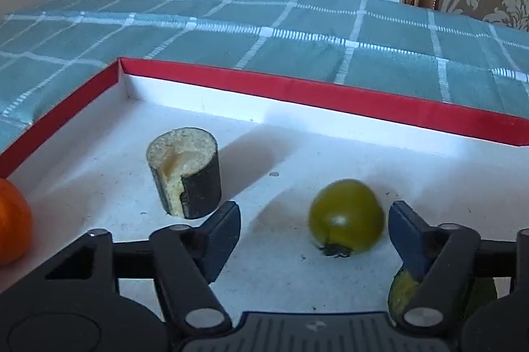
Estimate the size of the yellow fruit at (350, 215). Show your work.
Physical size ≈ 3.2 cm
Opposite edges: (312, 235), (378, 202)
Size in the image = √((378 - 312)² + (235 - 202)²) = 74 px
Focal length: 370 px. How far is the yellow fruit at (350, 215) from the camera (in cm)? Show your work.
Distance from the camera = focal length · physical size / size in the image = 370 · 3.2 / 74 = 16.0 cm
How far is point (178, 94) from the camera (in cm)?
24.8
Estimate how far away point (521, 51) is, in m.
0.397
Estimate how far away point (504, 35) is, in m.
0.437
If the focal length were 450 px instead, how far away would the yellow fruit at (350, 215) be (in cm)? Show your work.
Distance from the camera = focal length · physical size / size in the image = 450 · 3.2 / 74 = 19.5 cm
